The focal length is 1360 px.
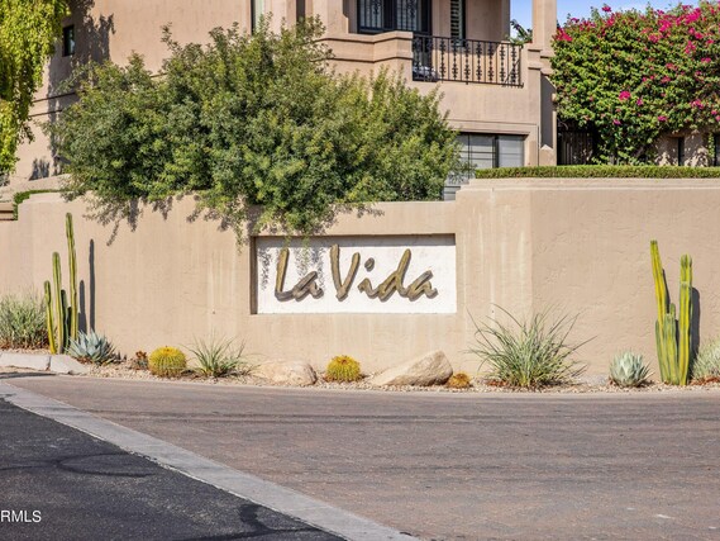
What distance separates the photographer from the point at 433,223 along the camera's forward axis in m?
19.8

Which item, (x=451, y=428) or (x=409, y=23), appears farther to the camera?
(x=409, y=23)

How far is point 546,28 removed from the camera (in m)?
29.1

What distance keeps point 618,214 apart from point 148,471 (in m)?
9.76

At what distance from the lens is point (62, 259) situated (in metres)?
23.8

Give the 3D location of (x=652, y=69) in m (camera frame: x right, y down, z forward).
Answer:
(6.14, -4.22, 28.62)

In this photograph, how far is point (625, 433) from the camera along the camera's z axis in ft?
47.5

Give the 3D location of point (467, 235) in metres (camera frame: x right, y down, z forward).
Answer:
(1.55, -0.51, 19.60)

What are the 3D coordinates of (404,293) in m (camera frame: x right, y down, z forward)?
(0.65, 0.33, 19.91)

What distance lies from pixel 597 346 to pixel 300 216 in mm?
4672

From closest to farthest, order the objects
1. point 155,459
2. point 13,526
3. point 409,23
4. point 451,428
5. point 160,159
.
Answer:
point 13,526, point 155,459, point 451,428, point 160,159, point 409,23

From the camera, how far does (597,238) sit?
63.8ft

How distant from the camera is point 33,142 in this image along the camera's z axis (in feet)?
114

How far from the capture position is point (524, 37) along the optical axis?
136 feet

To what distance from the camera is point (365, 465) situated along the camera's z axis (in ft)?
41.2

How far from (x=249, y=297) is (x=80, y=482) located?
912 cm

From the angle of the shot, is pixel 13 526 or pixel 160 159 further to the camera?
pixel 160 159

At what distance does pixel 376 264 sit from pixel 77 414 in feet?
20.0

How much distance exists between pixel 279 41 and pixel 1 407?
8005 millimetres

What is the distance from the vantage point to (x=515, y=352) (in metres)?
18.7

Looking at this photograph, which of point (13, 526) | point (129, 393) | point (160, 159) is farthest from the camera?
point (160, 159)

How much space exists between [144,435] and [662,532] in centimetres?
594

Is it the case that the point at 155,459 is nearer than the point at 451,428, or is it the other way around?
the point at 155,459
